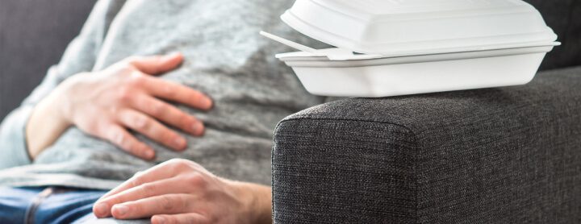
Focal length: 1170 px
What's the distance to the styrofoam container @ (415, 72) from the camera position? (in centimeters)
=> Somewhere near 99.1 centimeters.
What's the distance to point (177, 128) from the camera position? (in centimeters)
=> Somewhere near 129.2 centimeters.
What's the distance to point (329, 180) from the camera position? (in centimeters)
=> Somewhere near 94.5 centimeters.
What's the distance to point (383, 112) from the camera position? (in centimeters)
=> Somewhere near 95.2 centimeters.
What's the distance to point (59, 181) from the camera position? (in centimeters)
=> Somewhere near 124.8 centimeters.
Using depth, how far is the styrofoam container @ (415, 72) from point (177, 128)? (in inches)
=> Looks like 15.1 inches.
